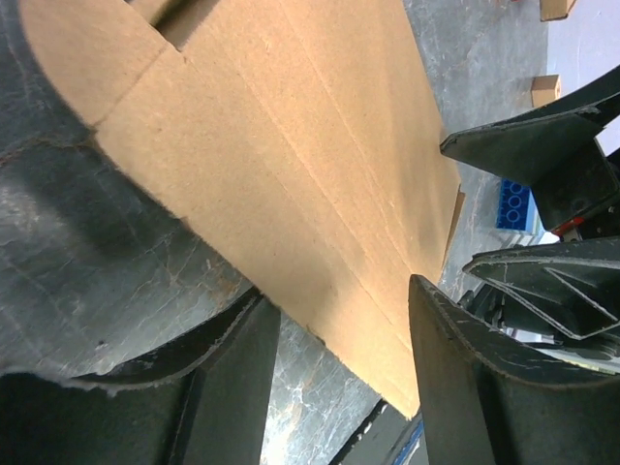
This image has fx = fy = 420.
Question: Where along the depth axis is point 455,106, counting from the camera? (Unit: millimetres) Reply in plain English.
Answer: The z-distance from the camera to point 455,106 is 333 mm.

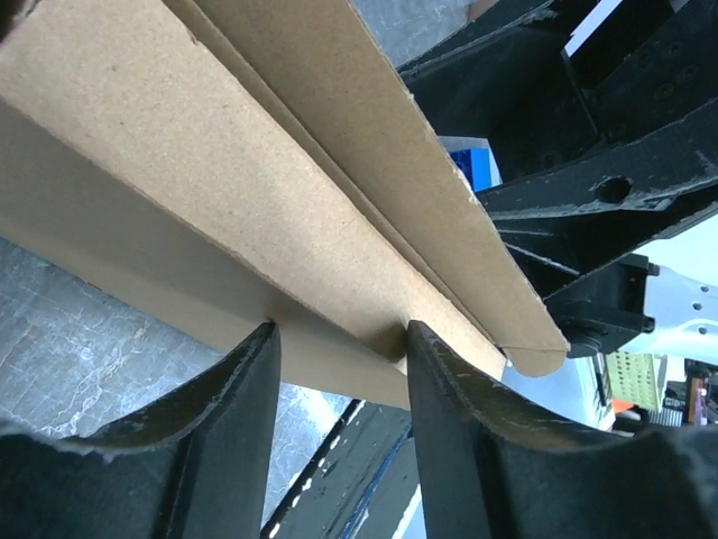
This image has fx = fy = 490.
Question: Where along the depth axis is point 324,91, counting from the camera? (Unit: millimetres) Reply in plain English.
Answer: The z-distance from the camera to point 324,91 is 109 mm.

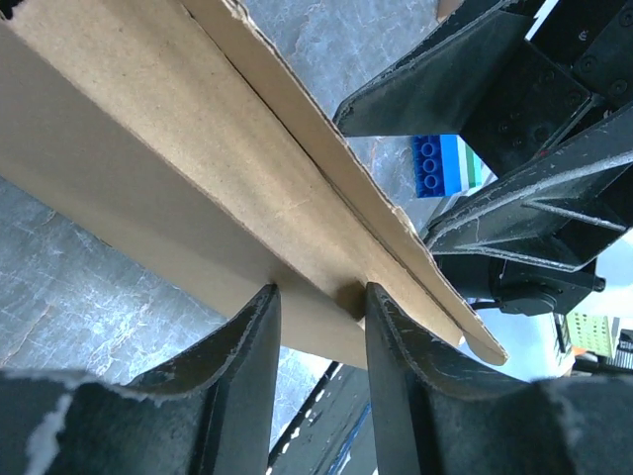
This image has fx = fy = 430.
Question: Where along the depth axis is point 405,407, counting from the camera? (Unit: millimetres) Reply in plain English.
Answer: The z-distance from the camera to point 405,407 is 67 mm.

